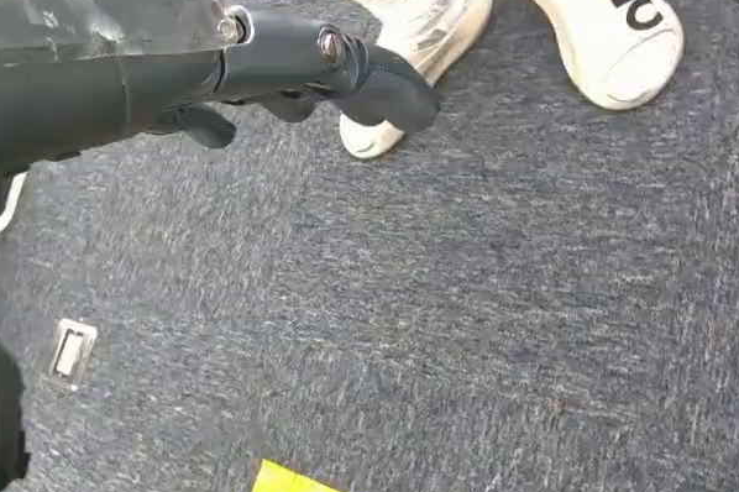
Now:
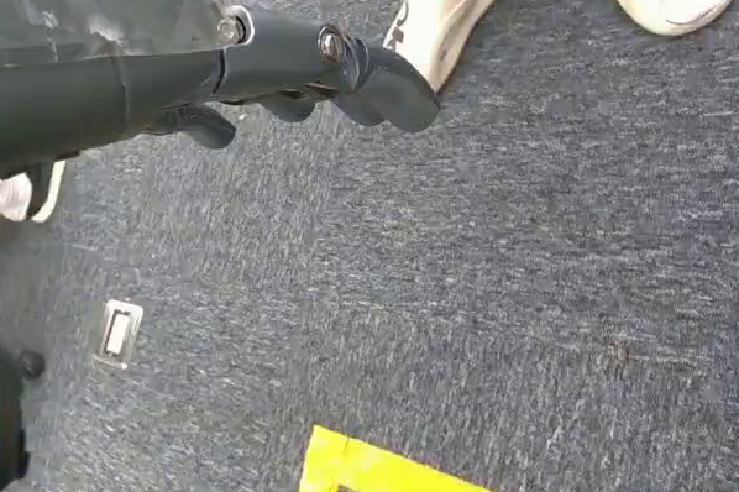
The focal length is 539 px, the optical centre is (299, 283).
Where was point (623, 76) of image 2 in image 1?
[570, 141]
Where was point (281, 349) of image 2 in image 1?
[234, 380]
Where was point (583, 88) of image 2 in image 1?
[535, 149]
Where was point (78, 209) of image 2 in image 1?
[36, 223]
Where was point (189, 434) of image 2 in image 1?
[136, 462]
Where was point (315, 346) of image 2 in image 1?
[268, 380]
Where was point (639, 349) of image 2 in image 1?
[574, 402]
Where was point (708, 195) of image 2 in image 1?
[641, 261]
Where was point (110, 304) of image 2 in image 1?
[63, 323]
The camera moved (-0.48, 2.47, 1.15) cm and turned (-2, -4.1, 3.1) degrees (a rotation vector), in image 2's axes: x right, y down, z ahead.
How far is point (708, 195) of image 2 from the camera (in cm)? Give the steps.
Match in image 1: (641, 261)
Lens distortion: small
Corrected for the turn = (641, 261) rotated by (2, 4.1, -3.1) degrees = (696, 220)
Disparity in y = 220 - 195 = 25 px
Pixels from centre = 220 - 283 = -63 px
Depth = (focal length * move down - pixels from centre * move ahead) / disparity = (539 * 2.47 - (-63) * 1.15) / 25 = (1331.33 - (-72.45)) / 25 = 1403.78 / 25 = 56.2 cm
